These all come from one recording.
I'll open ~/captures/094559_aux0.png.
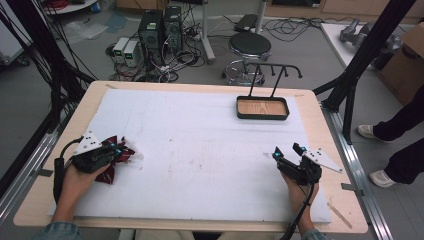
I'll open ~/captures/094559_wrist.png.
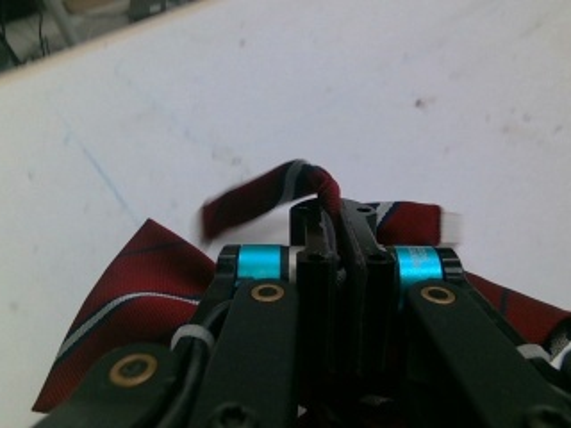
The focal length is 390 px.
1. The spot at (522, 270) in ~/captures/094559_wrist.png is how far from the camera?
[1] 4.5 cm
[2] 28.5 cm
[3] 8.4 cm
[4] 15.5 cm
[4] 15.5 cm
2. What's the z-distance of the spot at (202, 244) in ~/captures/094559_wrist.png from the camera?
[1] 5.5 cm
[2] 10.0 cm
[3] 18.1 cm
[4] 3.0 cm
[3] 18.1 cm
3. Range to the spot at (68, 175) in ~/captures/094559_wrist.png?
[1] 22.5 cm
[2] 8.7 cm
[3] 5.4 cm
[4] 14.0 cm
[1] 22.5 cm
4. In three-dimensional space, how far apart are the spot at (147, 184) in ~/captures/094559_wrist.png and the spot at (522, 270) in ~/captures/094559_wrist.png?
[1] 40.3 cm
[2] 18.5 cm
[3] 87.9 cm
[2] 18.5 cm
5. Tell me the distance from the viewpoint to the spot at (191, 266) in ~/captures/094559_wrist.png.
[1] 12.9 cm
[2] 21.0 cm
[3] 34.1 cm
[1] 12.9 cm
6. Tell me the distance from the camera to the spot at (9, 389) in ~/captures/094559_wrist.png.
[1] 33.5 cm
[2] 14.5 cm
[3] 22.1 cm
[2] 14.5 cm
